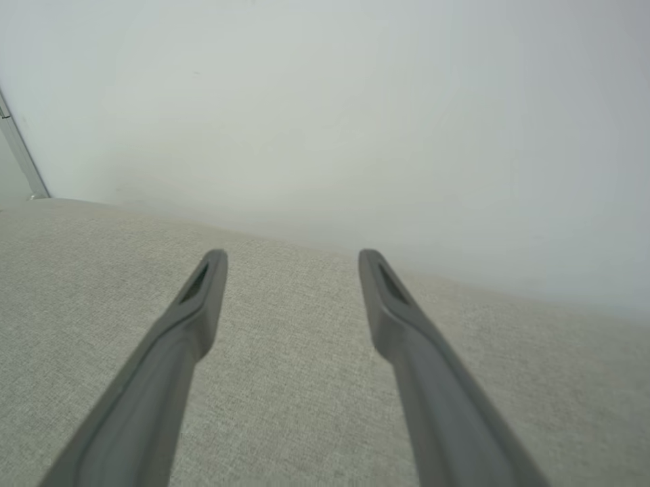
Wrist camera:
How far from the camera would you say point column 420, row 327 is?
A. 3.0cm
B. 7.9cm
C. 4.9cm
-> B
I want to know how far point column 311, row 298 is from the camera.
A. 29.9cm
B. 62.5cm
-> A
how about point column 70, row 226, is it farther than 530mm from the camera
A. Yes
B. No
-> B
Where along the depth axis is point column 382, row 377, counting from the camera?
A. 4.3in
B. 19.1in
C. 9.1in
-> C
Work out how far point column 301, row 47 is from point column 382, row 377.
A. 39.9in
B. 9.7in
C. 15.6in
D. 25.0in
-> C
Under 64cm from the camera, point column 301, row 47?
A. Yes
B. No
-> A
